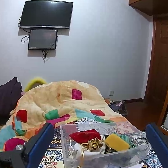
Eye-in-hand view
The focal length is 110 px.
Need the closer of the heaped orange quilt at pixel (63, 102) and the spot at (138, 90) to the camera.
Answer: heaped orange quilt at pixel (63, 102)
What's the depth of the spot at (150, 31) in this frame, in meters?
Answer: 1.96
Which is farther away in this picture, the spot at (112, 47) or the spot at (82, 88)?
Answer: spot at (112, 47)
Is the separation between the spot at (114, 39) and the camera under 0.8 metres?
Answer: no
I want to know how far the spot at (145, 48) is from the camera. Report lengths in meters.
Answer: 2.05
